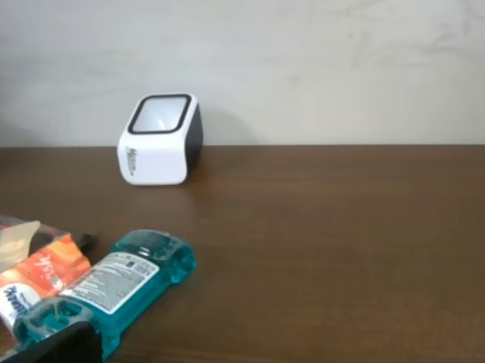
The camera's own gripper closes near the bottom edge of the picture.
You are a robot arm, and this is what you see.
tool tip to the orange-and-yellow packet at 40,277 along axis	19.7 centimeters.
the blue bottle at 148,264 lateral offset relative to the gripper	12.4 centimeters to the left.
L/R of the orange-and-yellow packet at 40,277 w.r.t. gripper	Left.
lateral gap from the jaws to the white label at 119,274	14.4 centimeters to the left.
end effector to the white label at 119,274 axial	20.3 centimeters.
